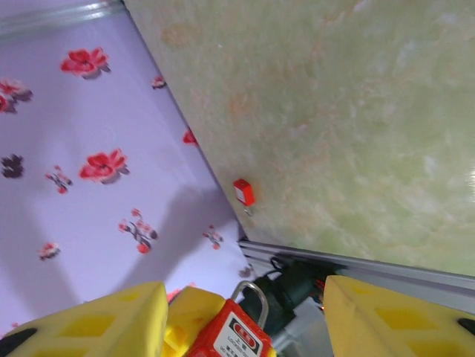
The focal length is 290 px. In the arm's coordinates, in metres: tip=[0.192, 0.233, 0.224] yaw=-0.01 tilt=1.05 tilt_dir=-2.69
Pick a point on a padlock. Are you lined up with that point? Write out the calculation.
Padlock: at (231, 335)
Spot straight below the gripper: right of the image
Offset right in the image ≈ -0.011 m
Offset up in the image ≈ -0.085 m
Image right, in the arm's axes = (cos(yaw), sin(yaw)) = (cos(-0.01), sin(-0.01)) = (1.000, -0.010)
Image up, in the arm's axes = (-sin(yaw), cos(yaw)) = (0.010, 1.000)
Move = offset right × image right + offset up × image up = -0.011 × (1.000, -0.010) + (-0.085) × (0.010, 1.000) = (-0.012, -0.085) m
New position = tip + move = (0.192, 0.233) + (-0.012, -0.085) = (0.180, 0.148) m
Length of the move = √((-0.012)² + (-0.085)²) = 0.086 m
Lined up (within 0.02 m)? 0.086 ≥ 0.02, so no
